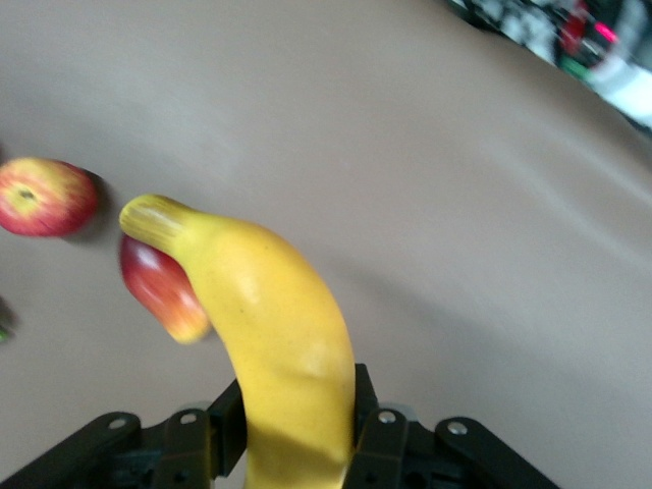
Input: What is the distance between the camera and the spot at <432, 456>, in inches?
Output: Around 4.2 in.
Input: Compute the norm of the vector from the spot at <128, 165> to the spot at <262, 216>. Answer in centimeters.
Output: Around 14.0 cm.
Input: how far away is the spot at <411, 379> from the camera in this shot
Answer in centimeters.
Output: Around 42.2 cm.
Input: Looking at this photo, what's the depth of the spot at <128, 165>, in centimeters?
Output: Around 38.8 cm.
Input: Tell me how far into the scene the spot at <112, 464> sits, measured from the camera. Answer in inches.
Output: Around 3.9 in.
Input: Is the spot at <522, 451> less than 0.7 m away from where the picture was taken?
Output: Yes.
